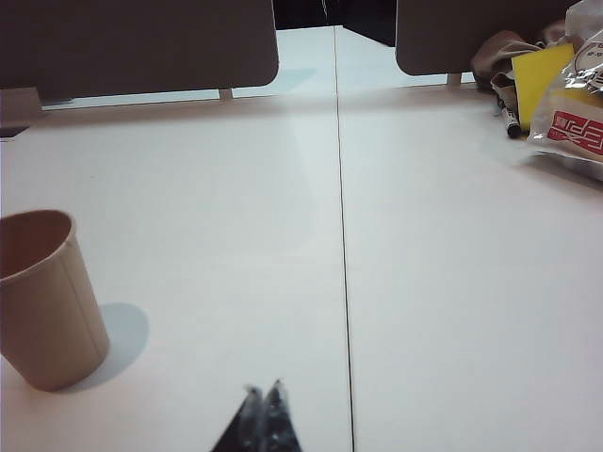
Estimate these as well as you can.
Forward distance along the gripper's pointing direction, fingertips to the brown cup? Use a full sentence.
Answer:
Looking down the gripper's axis, the fingertips are behind the brown cup by 11.2 cm.
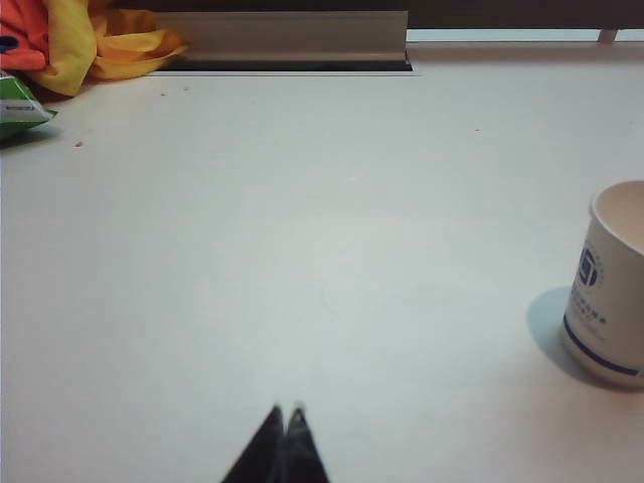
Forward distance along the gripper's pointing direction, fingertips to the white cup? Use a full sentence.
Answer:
Looking down the gripper's axis, the fingertips are behind the white cup by 10.7 cm.
